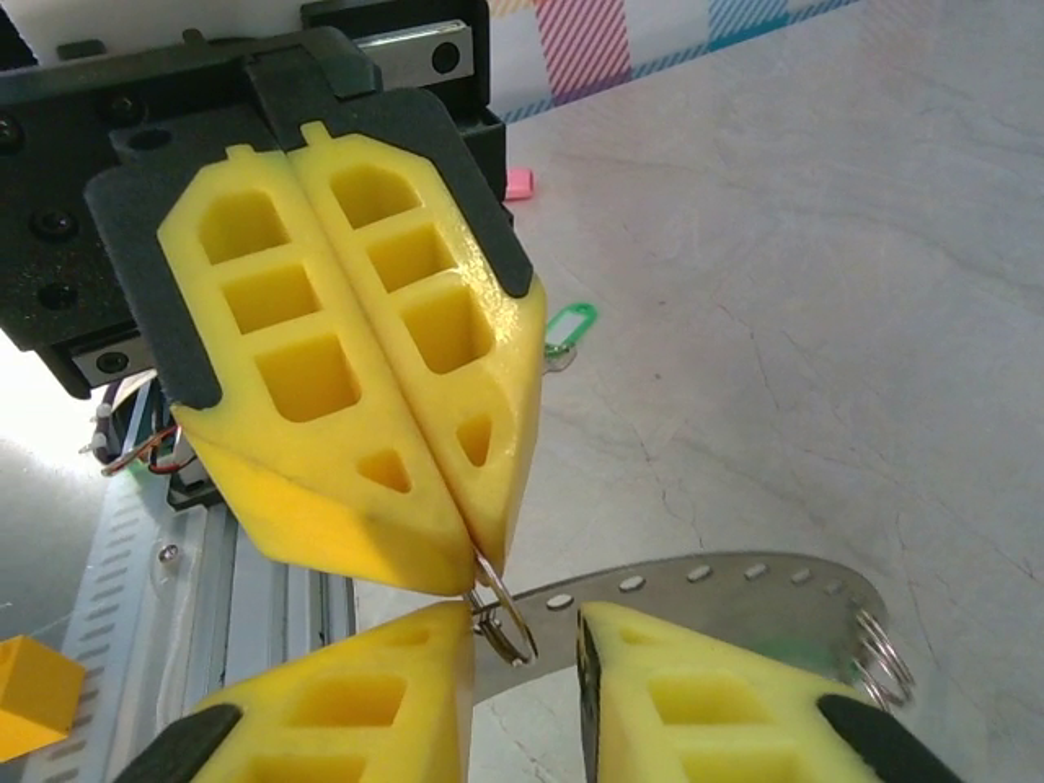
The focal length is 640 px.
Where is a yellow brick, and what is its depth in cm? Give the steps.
Position in the image: (41, 681)
Edges: (42, 645), (42, 746)
Size in the image = 746 − 645 = 101 px
Physical size ≈ 4.1 cm
Distance from the camera = focal length × physical size ÷ size in the image = 640 × 4.1 ÷ 101 = 26.0 cm
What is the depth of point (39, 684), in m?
0.270
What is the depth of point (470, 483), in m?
0.077
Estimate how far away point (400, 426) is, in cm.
7.8
